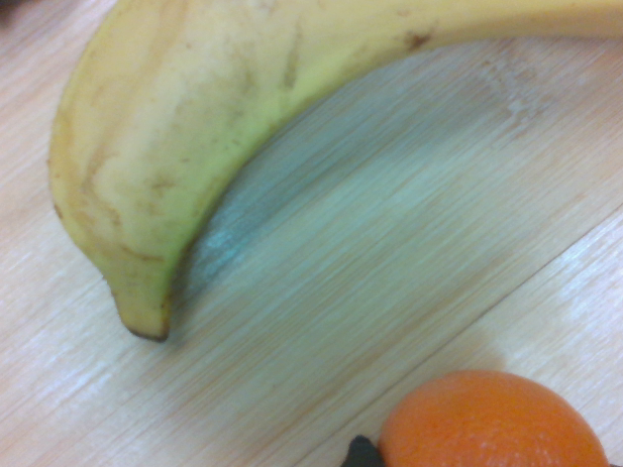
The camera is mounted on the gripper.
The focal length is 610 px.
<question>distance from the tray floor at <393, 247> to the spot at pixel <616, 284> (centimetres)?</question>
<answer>7.1 centimetres.</answer>
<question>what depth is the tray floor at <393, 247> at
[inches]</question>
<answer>7.4 inches.</answer>
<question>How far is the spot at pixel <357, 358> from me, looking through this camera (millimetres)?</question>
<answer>190 millimetres.</answer>
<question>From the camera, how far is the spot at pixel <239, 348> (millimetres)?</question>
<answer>189 millimetres.</answer>
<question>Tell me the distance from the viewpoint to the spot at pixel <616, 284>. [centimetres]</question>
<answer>19.3 centimetres.</answer>
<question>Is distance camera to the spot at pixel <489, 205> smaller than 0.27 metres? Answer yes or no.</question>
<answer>Yes.</answer>
